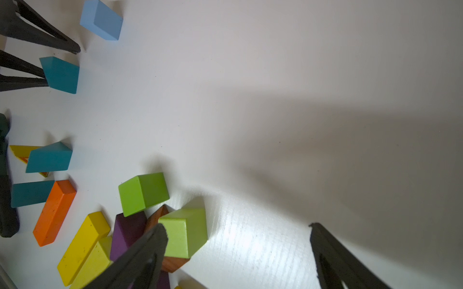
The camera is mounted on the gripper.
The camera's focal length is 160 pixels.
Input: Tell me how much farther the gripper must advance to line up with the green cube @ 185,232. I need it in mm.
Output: about 24 millimeters
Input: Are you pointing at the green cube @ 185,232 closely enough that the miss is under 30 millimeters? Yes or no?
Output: no
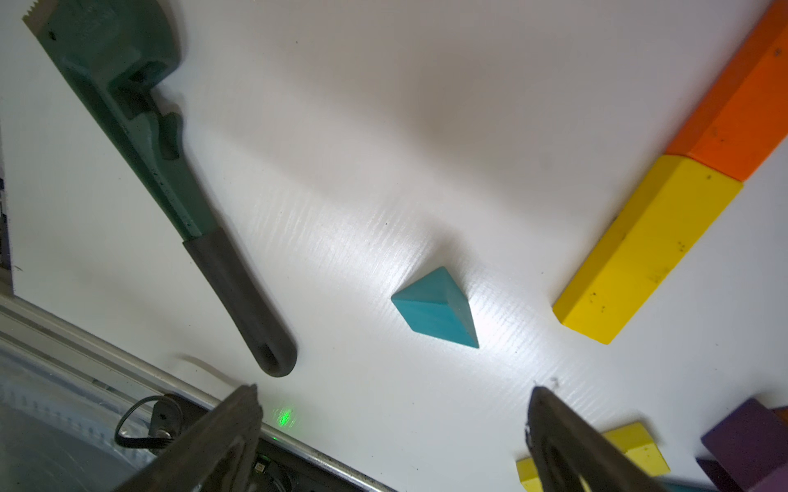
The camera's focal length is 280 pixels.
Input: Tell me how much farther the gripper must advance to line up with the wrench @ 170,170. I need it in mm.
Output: about 91 millimeters
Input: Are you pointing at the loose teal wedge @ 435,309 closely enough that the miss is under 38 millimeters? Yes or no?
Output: yes
